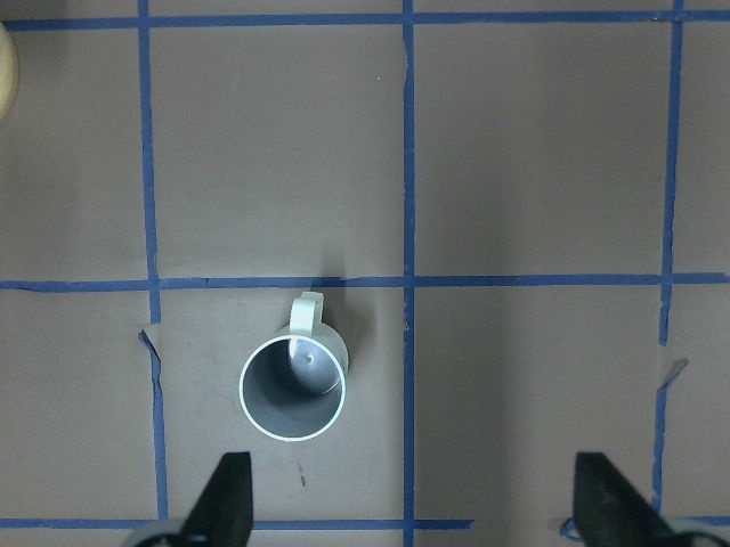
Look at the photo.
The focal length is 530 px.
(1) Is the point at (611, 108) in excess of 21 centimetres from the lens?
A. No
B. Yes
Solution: B
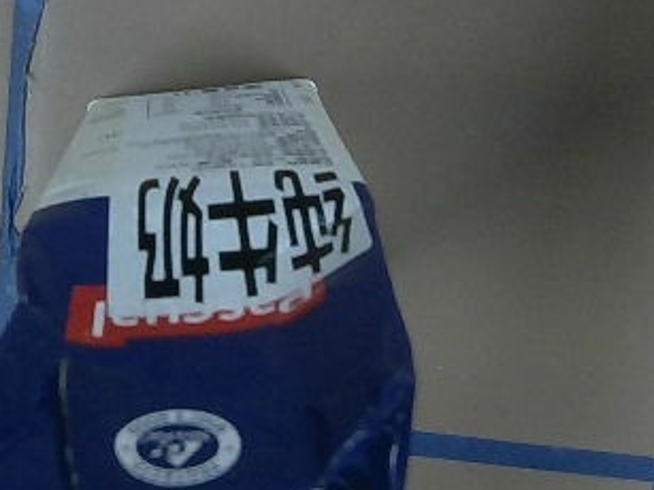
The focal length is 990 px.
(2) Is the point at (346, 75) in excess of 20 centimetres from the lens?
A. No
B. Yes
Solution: B
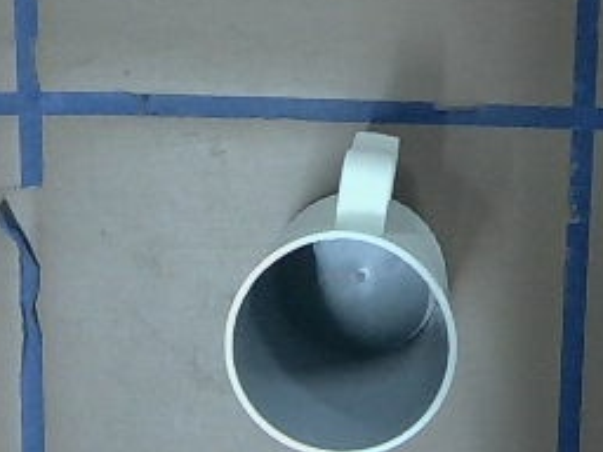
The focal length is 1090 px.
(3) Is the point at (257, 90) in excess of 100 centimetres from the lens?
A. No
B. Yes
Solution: A
